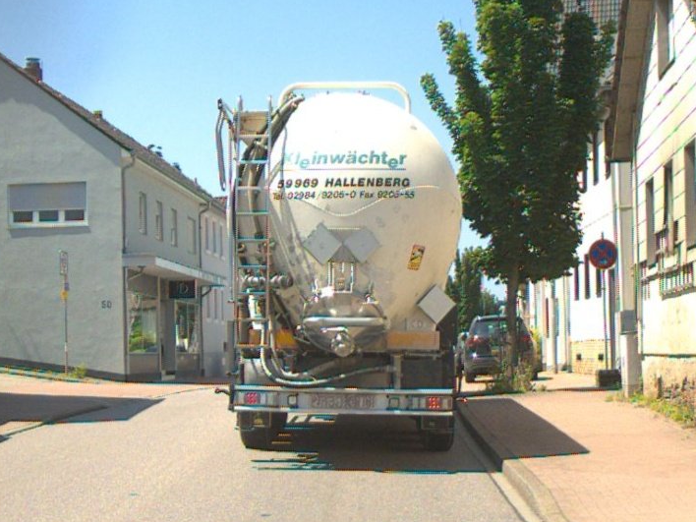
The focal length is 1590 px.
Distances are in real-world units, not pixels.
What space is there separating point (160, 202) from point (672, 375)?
1347 inches

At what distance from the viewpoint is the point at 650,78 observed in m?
23.6

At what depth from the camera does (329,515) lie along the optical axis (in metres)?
12.4

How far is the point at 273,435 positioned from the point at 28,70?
37810 millimetres

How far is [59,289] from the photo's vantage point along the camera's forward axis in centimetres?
4786

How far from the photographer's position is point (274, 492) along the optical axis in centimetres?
1405

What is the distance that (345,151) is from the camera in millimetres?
16104

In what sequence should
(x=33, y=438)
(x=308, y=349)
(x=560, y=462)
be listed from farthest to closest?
(x=33, y=438), (x=308, y=349), (x=560, y=462)

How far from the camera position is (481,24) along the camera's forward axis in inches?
1233

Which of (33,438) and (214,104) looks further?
(33,438)

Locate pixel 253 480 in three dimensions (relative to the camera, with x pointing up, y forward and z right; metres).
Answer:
(-1.99, 15.04, -0.90)

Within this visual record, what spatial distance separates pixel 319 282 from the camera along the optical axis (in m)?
16.0

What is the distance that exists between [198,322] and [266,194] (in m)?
46.6

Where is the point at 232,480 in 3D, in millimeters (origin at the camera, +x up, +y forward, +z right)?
(-1987, 14997, -1103)

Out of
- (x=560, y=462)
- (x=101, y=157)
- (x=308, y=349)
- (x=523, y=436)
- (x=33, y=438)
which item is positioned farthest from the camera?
(x=101, y=157)

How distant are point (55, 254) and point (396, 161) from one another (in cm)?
3313

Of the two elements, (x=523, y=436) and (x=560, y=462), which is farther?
(x=523, y=436)

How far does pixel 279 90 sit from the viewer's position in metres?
16.7

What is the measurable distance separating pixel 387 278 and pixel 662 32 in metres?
8.21

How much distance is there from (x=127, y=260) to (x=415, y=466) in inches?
1263

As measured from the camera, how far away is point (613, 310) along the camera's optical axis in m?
38.6

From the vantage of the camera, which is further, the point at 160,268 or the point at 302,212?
the point at 160,268

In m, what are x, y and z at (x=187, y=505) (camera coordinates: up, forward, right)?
(-1.90, 12.86, -1.31)
